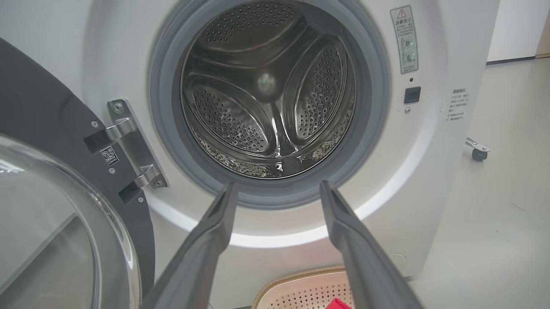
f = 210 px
Query: distance camera the spot at (192,147)
A) 24.4 in
B) 12.1 in
Result: B
Query: At what distance from the camera does the spot at (72,49) appear?
A) 8.2 in
B) 4.3 in
C) 15.7 in
Result: A
Query: What is the depth value of the spot at (300,249)?
A) 3.1 in
B) 6.7 in
C) 14.5 in
D) 31.2 in
Result: C
